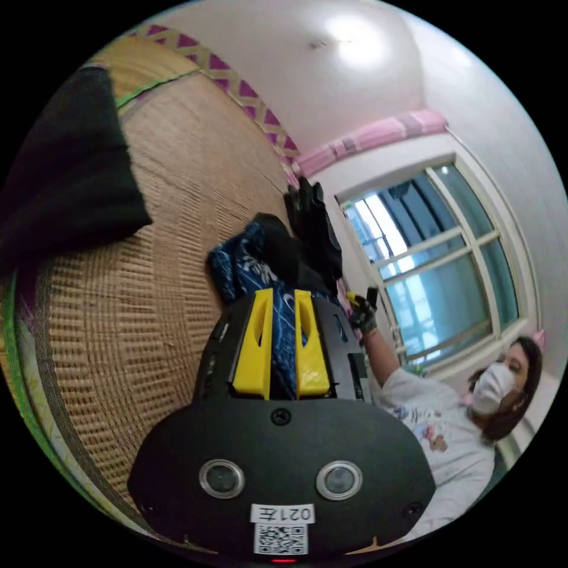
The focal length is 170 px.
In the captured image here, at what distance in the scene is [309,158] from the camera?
151.0 cm

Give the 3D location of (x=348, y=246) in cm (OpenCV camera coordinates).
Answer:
(59.5, -41.5, 149.4)

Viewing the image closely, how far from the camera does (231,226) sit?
0.28 metres

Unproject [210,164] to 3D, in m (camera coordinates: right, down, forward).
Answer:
(-0.162, -0.271, 0.279)

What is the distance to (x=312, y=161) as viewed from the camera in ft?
5.06

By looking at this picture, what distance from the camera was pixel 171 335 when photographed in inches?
5.33

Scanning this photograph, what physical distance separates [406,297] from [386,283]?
28.5 centimetres

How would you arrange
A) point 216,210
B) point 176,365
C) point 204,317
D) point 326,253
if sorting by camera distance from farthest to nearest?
1. point 326,253
2. point 216,210
3. point 204,317
4. point 176,365

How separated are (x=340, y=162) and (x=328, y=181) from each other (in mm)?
319

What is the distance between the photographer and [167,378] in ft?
0.38

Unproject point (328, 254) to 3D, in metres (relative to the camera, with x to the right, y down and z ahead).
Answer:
(0.176, -0.145, 0.664)

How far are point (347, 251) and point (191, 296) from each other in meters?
1.54

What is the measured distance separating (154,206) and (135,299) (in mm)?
119

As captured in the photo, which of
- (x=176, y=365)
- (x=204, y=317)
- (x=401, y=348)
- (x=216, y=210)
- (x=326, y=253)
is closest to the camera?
(x=176, y=365)

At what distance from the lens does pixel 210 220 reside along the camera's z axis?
23.6cm

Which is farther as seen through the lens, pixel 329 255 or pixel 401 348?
pixel 401 348

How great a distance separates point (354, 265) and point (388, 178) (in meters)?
1.11

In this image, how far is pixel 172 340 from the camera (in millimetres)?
134

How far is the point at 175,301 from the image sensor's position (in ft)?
0.49

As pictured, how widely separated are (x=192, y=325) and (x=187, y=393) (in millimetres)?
70

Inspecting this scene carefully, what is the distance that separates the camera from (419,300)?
4.527 ft

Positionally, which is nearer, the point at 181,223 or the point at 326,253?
the point at 181,223

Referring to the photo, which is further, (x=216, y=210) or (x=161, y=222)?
(x=216, y=210)
